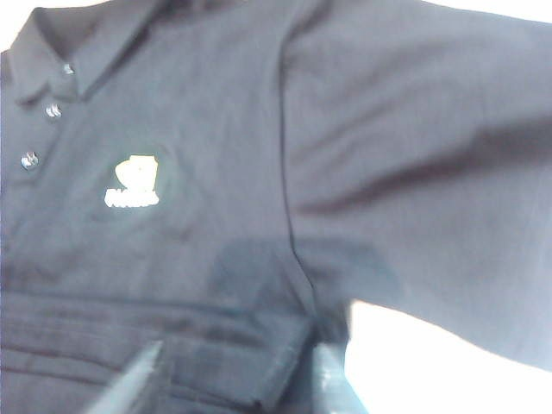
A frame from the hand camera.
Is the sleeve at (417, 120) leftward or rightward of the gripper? Right
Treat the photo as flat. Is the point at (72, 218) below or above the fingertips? Above
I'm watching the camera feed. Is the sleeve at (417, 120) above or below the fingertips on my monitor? Above
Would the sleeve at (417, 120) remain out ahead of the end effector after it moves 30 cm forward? No
